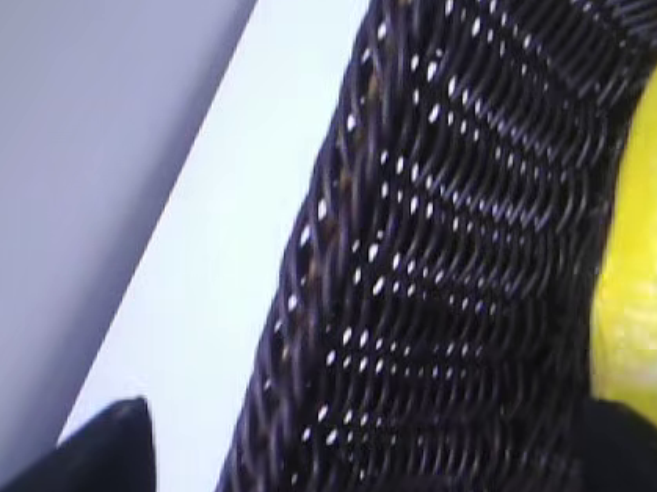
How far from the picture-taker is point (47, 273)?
37.9 cm

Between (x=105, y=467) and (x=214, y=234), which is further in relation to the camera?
(x=214, y=234)

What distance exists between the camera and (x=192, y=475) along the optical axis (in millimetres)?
303

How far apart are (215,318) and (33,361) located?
135 mm

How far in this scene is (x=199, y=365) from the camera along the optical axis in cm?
30.7

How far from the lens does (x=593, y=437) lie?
11.0cm

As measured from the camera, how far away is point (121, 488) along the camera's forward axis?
0.11 metres

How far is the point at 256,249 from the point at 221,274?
0.02 metres

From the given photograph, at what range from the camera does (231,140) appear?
0.33 meters

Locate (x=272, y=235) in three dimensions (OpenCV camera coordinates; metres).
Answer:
(-0.022, -0.004, 0.307)

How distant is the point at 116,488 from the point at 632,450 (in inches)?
2.67

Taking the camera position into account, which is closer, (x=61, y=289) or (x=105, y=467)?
(x=105, y=467)

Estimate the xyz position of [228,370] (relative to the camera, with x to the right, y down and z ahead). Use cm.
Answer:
(-3.9, 4.8, 30.0)

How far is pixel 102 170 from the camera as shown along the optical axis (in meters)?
0.38

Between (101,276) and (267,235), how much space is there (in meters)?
0.13

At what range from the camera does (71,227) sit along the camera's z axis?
379 mm
